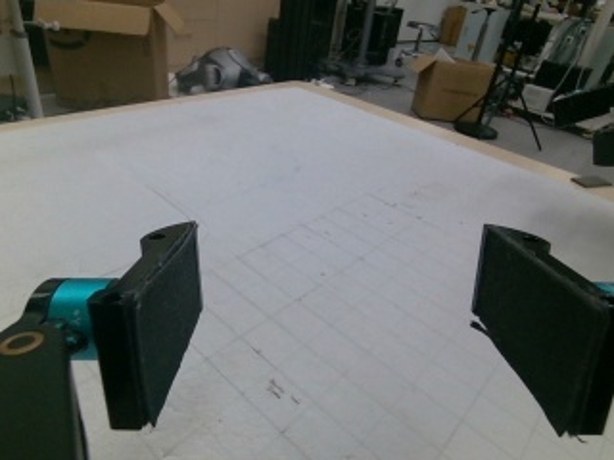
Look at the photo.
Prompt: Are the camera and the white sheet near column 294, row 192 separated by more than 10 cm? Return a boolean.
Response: true

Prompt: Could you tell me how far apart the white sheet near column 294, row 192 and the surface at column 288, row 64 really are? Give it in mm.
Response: roughly 2495 mm

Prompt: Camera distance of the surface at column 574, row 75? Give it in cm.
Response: That's 290.7 cm.

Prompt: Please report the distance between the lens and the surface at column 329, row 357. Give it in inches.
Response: Somewhere near 7.7 in.

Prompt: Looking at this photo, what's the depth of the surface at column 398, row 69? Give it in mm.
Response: Around 3605 mm.

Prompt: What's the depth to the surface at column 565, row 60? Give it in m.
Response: 2.928 m from the camera.

